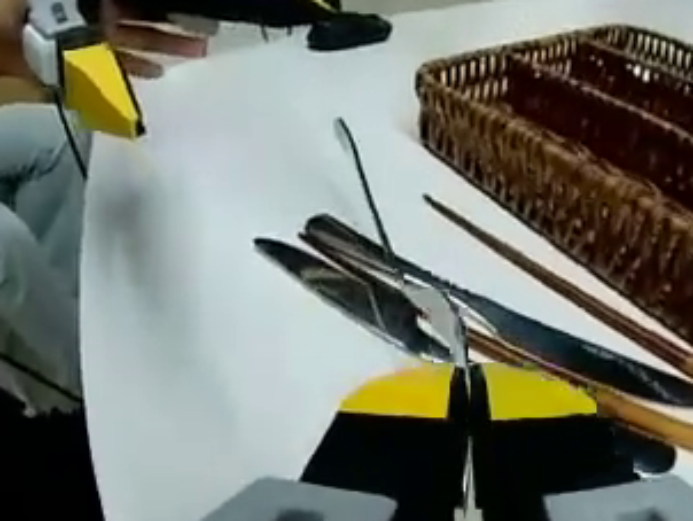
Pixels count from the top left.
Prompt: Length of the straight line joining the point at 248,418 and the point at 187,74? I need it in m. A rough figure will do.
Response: roughly 0.47 metres

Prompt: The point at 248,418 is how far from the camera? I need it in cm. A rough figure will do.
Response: roughly 18 centimetres

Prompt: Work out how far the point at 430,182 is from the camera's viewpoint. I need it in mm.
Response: roughly 302 millimetres

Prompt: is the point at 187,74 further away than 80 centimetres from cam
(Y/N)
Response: N

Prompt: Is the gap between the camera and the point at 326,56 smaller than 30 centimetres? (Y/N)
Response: N

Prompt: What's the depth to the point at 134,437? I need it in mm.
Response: roughly 179 millimetres

